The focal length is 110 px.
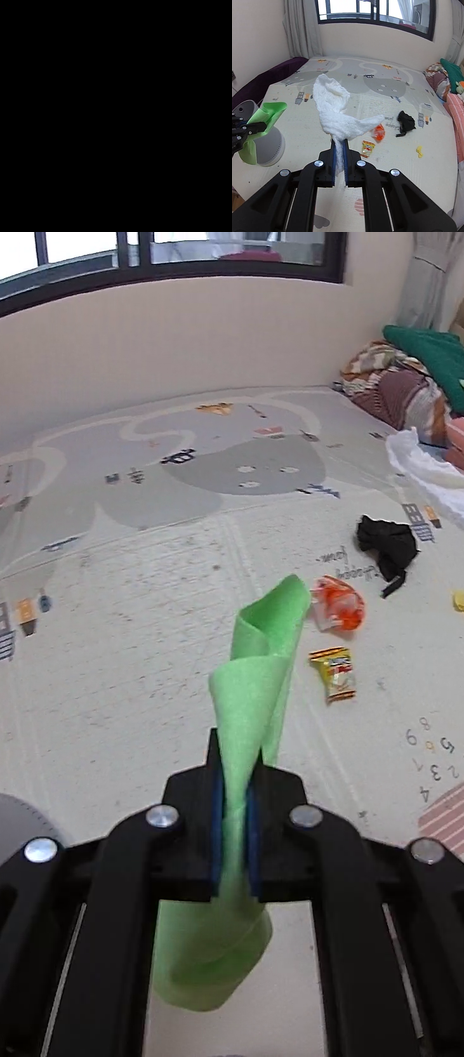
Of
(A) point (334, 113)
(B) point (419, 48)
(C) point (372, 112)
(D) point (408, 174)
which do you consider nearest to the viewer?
(A) point (334, 113)

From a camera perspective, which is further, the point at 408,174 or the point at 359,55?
the point at 359,55

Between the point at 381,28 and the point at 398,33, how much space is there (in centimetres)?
20.0

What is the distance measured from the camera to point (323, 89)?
148 millimetres

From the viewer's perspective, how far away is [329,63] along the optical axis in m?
1.134

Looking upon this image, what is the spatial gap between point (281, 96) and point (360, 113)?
0.580m

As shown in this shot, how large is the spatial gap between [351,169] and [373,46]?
143.1 centimetres

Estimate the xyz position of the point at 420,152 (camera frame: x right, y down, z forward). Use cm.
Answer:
(40.7, 19.9, 48.9)

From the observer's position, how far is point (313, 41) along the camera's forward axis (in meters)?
1.149

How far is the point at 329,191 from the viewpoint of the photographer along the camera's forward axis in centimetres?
38.2

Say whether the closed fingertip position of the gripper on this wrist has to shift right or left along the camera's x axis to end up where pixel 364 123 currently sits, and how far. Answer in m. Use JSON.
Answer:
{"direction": "right", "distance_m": 0.030}

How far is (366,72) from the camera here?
100.1 cm

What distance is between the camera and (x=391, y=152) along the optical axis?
0.502 m

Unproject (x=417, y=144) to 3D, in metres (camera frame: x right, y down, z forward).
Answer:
(0.393, 0.159, 0.521)

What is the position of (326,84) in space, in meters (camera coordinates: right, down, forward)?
(-0.030, -0.044, 0.150)

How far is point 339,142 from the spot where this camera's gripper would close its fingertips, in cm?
1.8

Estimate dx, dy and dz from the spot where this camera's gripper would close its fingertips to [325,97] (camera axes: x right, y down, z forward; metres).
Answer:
(-0.020, -0.059, 0.013)

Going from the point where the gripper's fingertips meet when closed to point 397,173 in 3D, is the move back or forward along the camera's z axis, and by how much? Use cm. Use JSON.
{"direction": "back", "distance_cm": 6.2}

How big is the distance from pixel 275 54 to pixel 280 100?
0.825 meters

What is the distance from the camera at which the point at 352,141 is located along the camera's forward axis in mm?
538

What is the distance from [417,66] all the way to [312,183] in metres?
1.586

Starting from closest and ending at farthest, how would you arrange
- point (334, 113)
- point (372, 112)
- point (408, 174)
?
1. point (334, 113)
2. point (408, 174)
3. point (372, 112)

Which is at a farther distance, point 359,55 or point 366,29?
point 359,55

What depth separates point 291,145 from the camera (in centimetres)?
51.2

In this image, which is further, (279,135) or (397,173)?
(279,135)

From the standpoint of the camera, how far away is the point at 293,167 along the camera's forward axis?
1.433 feet

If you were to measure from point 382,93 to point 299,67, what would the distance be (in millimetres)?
977
